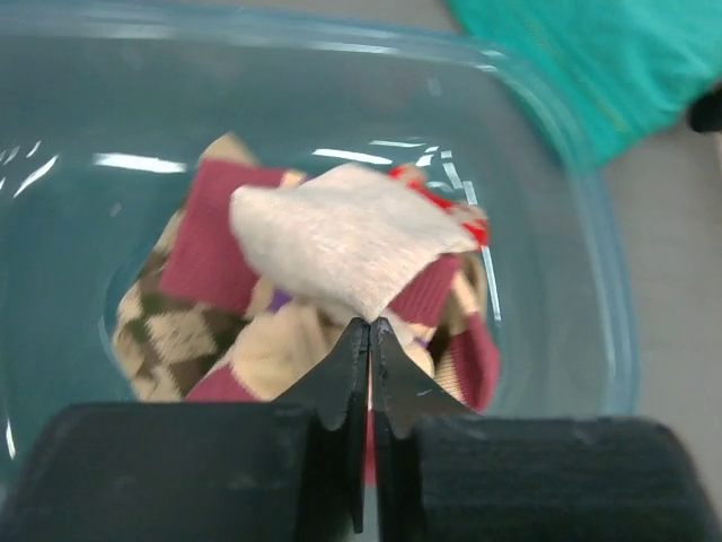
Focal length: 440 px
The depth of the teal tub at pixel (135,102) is twenty-two centimetres.
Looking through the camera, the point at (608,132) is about thirty-one centimetres away.
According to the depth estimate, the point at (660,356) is thirty-five centimetres from the camera.
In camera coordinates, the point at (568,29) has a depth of thirty centimetres.
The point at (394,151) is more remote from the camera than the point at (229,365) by twelve centimetres.
